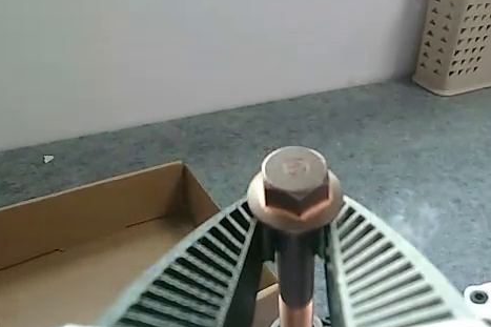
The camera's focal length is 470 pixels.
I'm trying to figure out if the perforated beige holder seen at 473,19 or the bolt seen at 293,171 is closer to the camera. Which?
the bolt
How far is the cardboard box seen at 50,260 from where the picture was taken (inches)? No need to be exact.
14 inches
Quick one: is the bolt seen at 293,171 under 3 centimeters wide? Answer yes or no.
yes
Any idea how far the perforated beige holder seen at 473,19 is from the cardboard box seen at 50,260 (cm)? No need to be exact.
57 centimeters
